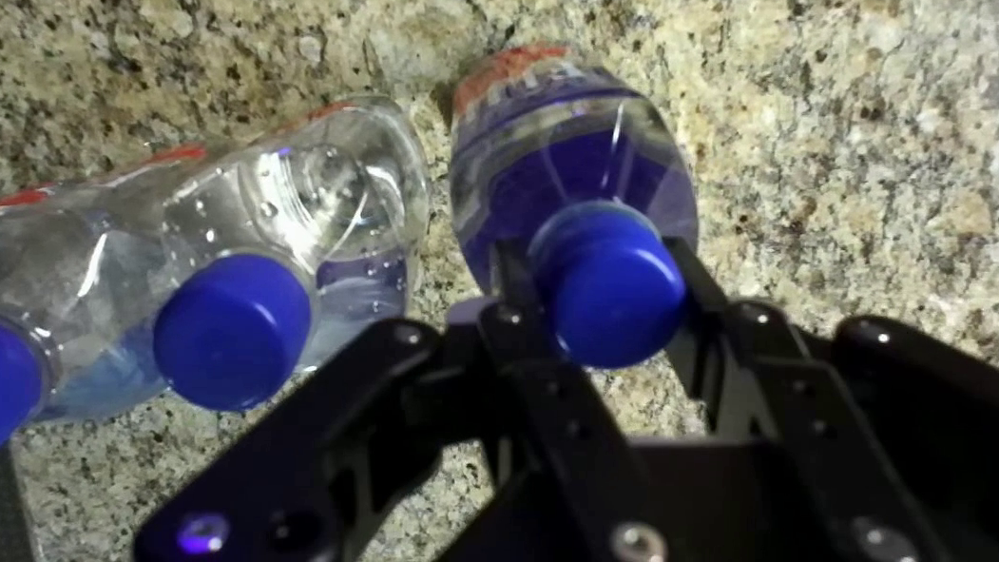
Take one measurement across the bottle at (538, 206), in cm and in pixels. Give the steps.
Physical span ≈ 6.7 cm
Endpoints: (451, 206), (695, 206)
Apparent span = 695 - 451 = 244 px
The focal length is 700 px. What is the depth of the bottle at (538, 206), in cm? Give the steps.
Depth = focal length × physical span / apparent span = 700 × 6.7 / 244 = 19.2 cm
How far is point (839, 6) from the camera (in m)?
0.295
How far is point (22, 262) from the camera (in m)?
0.178
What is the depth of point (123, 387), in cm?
19.1
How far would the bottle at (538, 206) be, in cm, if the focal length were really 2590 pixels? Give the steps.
Depth = focal length × physical span / apparent span = 2590 × 6.7 / 244 = 71.1 cm
